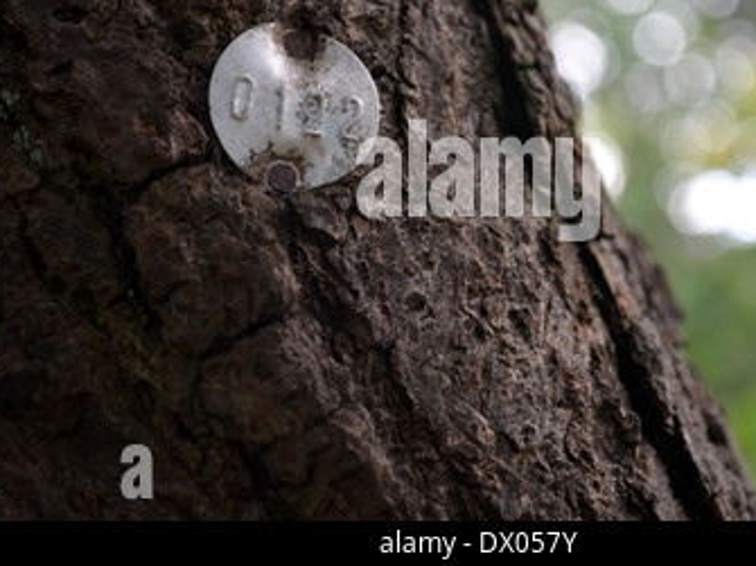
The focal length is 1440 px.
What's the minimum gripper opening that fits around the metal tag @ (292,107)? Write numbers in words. three centimetres
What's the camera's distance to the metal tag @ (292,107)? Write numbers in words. twenty-seven centimetres
